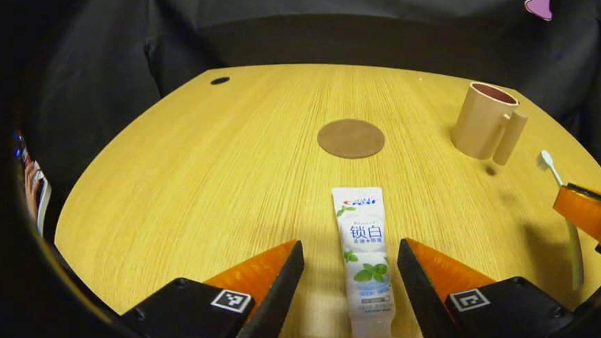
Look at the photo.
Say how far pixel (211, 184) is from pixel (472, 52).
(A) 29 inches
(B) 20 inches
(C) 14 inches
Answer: A
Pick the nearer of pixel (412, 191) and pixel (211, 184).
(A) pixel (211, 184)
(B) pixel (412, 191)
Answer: B
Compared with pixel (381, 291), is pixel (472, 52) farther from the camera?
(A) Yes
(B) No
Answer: A
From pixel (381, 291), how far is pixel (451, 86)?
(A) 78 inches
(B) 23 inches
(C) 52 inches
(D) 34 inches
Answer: B
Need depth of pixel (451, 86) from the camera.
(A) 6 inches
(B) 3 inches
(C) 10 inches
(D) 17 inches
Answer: D
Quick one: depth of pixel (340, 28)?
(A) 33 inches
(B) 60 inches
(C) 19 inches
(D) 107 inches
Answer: C
